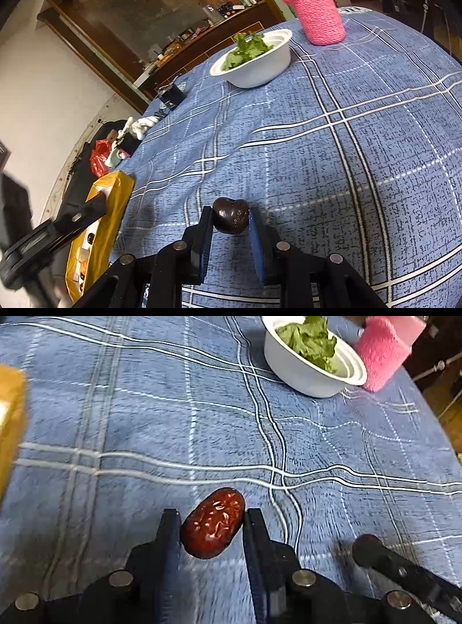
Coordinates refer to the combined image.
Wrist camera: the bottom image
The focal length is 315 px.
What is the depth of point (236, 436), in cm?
27.4
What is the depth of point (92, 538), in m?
0.172
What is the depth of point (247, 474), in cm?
24.9
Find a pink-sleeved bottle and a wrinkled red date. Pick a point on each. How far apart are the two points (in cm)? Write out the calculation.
Pink-sleeved bottle: pixel (393, 338), depth ~ 37.7 cm
Wrinkled red date: pixel (214, 523), depth ~ 13.5 cm
Gap in the image plane ~ 31.1 cm
Depth gap = 37.7 - 13.5 = 24.2 cm
Straight-line distance = sqrt(gap in the image plane**2 + depth gap**2) = sqrt(31.1**2 + 24.2**2) = 39.4 cm
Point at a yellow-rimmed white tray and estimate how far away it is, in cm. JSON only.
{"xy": [4, 419], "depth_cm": 15.7}
